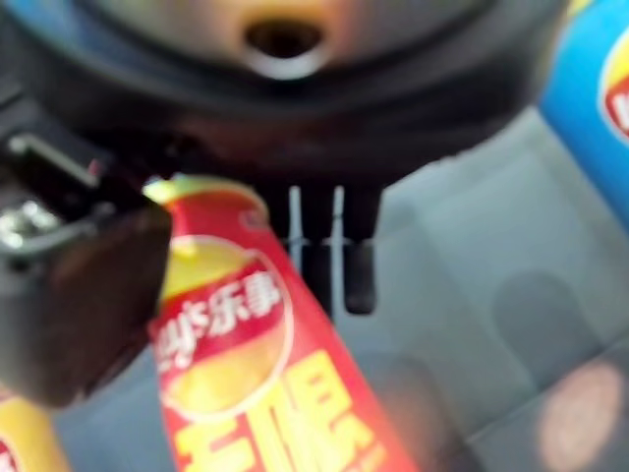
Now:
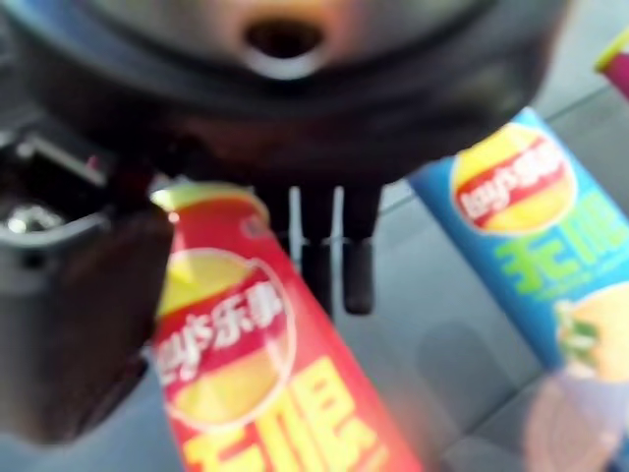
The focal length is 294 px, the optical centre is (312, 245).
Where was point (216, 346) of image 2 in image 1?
moved
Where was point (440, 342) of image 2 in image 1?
[513, 293]
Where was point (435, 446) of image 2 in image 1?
[504, 398]
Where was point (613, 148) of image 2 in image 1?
out of view
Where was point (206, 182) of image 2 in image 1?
on the gripper
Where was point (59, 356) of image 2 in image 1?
moved
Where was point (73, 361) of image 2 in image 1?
moved
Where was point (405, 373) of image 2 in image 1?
[472, 324]
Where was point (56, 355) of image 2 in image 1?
moved
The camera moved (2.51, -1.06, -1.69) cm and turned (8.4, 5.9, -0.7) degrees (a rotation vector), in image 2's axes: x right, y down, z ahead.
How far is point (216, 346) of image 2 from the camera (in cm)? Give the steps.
Match in image 1: it moved, so can't triangulate
Depth ≈ 8.3 cm
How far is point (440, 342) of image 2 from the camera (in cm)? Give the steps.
Match in image 1: (513, 293)
Lens distortion: small
Without the rotation = (513, 293) rotated by (-8.4, -5.9, 0.7) degrees = (476, 336)
Disparity in x = 476 - 440 = 36 px
Pixels from centre = 476 - 312 = 164 px
Depth = (focal length × move right - pixels from centre × move ahead) / disparity = (294 × 2.51 - 164 × (-1.69)) / 36 = (737.94 - (-277.16)) / 36 = 1015.1 / 36 = 28.2 cm
